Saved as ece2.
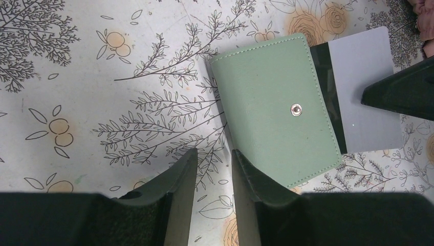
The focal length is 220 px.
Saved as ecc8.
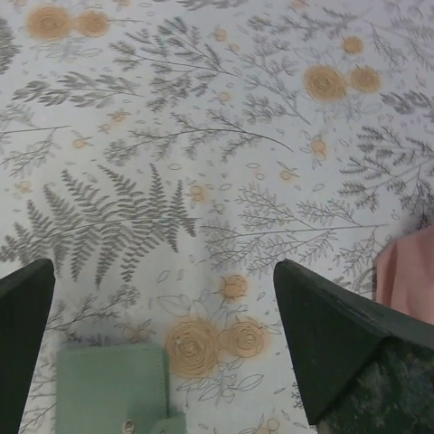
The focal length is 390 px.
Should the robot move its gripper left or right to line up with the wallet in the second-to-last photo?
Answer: right
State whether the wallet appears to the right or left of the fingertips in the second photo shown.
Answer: left
